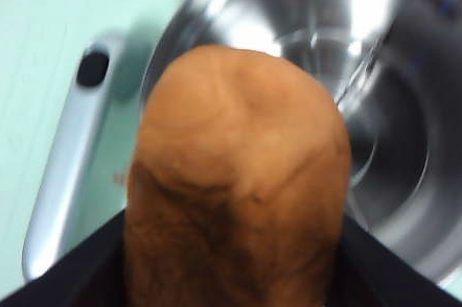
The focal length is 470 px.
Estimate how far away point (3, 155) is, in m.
0.286
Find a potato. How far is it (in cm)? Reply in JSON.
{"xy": [240, 191], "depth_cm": 8.8}
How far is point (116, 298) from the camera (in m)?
0.098
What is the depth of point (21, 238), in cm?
27.3
